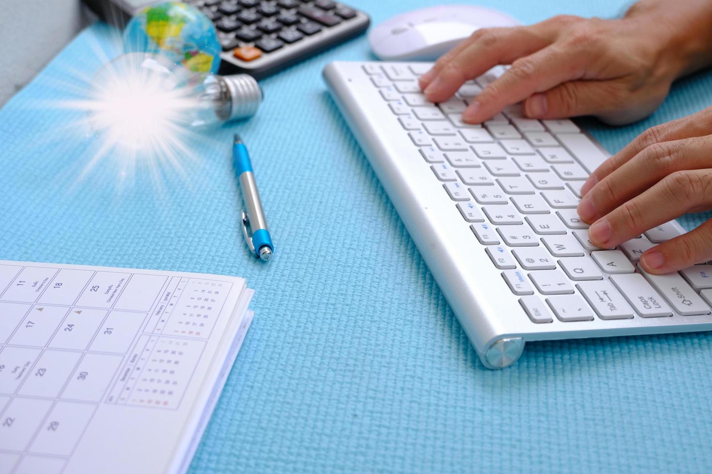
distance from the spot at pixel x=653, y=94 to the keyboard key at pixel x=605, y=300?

0.213 m

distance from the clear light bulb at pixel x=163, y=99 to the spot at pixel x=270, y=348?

0.217 m

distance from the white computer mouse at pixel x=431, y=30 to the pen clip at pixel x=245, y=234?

0.248 m

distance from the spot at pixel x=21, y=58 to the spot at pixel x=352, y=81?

0.232 m

